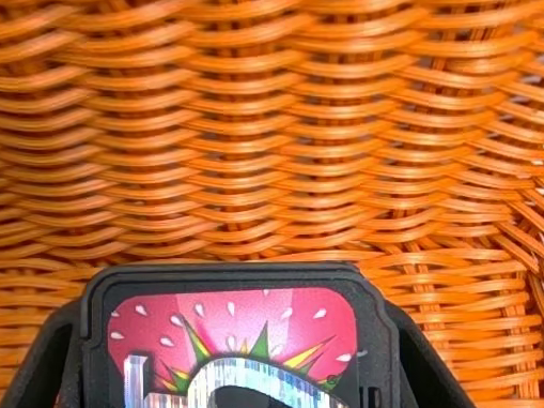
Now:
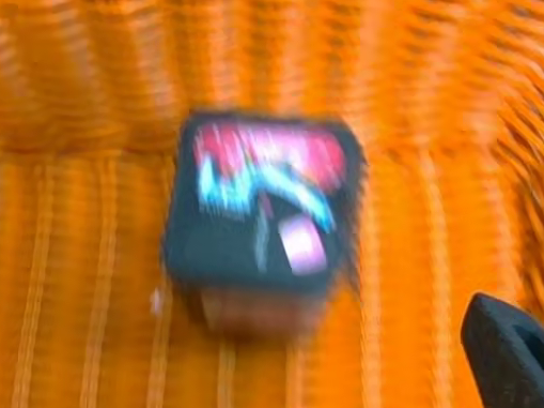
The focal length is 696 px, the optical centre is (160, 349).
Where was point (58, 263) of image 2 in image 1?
out of view
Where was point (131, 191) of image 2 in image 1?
[56, 310]
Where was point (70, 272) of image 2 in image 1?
out of view
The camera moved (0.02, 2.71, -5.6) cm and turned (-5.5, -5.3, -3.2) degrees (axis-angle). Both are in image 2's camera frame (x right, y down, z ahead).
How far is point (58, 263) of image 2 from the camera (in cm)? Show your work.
Match in image 1: out of view, so can't triangulate
Depth ≈ 26.0 cm
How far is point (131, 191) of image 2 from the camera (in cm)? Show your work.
Match in image 1: (56, 310)
Lens distortion: small
With the camera's turn undone = (56, 310) rotated by (5.5, 5.3, 3.2) degrees = (125, 239)
Parallax in y = 239 − 191 = 48 px
Pixels from centre = 239 − 349 = -110 px
Depth = (focal length × move down − pixels from centre × move ahead) ÷ parallax = (696 × 2.71 − (-110) × (-5.6)) ÷ 48 = (1886.16 − 616) ÷ 48 = 1270.16 ÷ 48 = 26.5 cm
